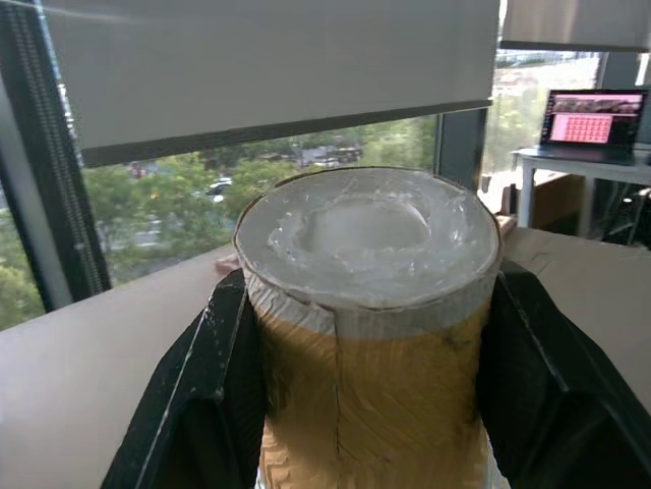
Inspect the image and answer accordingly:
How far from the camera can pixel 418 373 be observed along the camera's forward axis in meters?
0.066

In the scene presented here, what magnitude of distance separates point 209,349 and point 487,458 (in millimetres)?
67

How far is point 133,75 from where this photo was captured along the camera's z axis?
59.9 cm

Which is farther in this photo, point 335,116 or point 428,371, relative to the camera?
point 335,116

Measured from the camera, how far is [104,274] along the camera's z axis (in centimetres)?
72.9

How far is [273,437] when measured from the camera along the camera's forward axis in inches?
3.16

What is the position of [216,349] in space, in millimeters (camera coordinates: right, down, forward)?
(-17, 17, 64)

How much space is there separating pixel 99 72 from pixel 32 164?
7.44 inches

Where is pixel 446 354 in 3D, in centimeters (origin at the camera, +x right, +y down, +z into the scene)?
(2.0, 1.8, 6.6)

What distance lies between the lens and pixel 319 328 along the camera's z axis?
0.209ft

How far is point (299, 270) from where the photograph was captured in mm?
69

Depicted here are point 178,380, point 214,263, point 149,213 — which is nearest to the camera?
point 178,380

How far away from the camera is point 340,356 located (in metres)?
0.065

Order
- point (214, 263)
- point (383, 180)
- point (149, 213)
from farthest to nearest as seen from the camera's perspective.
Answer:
point (149, 213)
point (214, 263)
point (383, 180)

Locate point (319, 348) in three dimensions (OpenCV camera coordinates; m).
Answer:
(-0.001, 0.017, 0.065)

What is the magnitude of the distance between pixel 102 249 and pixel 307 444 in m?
0.778

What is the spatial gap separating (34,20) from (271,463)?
704 millimetres

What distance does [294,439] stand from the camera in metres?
0.076

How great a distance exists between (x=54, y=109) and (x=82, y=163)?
0.318 feet

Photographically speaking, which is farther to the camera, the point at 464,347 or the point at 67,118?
the point at 67,118

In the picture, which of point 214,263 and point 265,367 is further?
point 214,263

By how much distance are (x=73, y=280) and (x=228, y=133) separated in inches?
15.69

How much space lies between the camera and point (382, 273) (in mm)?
67
